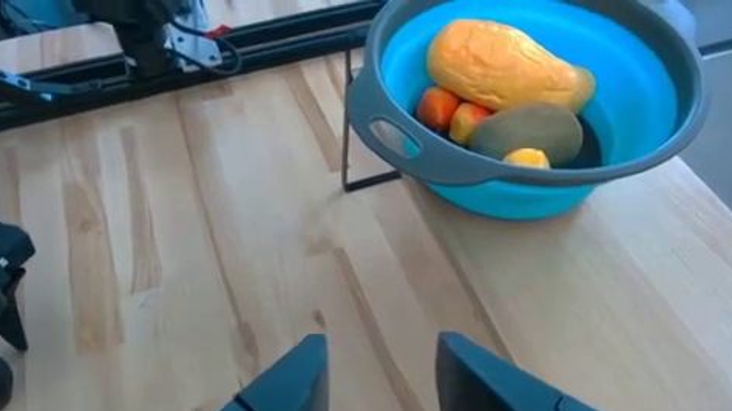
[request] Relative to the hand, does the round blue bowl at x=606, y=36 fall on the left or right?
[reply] right
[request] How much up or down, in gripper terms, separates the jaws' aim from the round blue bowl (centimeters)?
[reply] up 9.0 cm
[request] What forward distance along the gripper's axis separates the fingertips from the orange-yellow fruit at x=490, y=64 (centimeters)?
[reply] approximately 26.6 cm
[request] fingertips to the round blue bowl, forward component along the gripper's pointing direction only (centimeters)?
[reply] approximately 28.7 cm
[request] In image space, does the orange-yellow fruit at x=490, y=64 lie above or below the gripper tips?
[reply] above
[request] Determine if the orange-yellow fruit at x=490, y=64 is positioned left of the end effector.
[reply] no
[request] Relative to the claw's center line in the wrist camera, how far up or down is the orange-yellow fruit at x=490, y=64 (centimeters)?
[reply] up 7.1 cm
